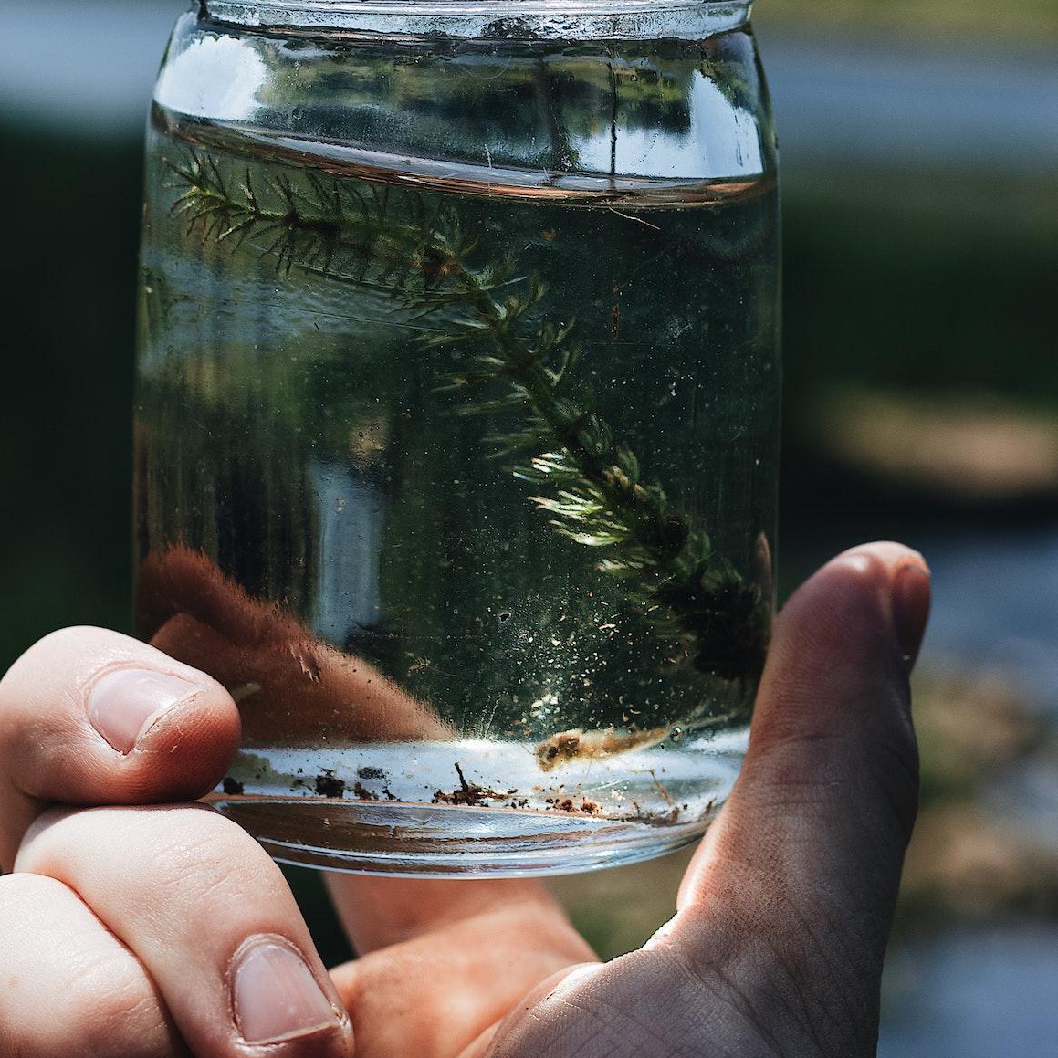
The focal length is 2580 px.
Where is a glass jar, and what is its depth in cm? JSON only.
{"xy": [470, 282], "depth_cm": 29.8}
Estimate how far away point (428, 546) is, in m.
0.303
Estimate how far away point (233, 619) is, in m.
0.316
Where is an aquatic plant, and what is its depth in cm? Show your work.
Location: (505, 385)
Opposite edges: (194, 154), (762, 648)
Span in the image = sqrt((762 - 194)^2 + (648 - 154)^2) = 753 px
Real span: about 8.8 cm
Depth = focal length * real span / span in the image = 2580 * 8.8 / 753 = 30.2 cm
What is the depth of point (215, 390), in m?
0.314
